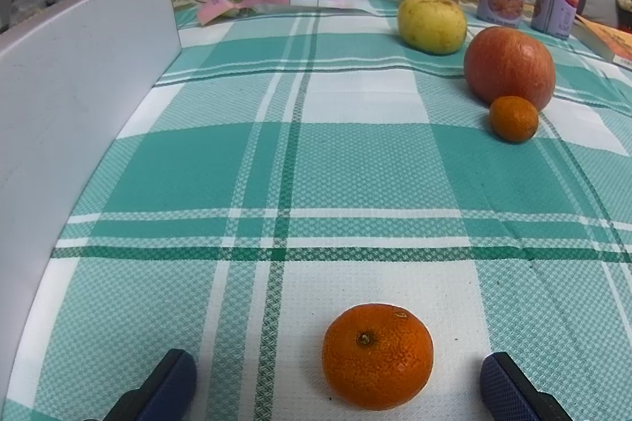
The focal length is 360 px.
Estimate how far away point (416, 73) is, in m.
0.24
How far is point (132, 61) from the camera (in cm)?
20.7
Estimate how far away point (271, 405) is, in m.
0.11
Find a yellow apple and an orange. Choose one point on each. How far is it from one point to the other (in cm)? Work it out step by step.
Yellow apple: pixel (430, 21), depth ≈ 24.9 cm
Orange: pixel (376, 353), depth ≈ 9.3 cm
Offset across the image ≈ 23.7 cm
Depth offset = 24.9 - 9.3 = 15.6 cm
Distance = sqrt(offset across the image^2 + depth offset^2) = sqrt(23.7^2 + 15.6^2) = 28.4 cm
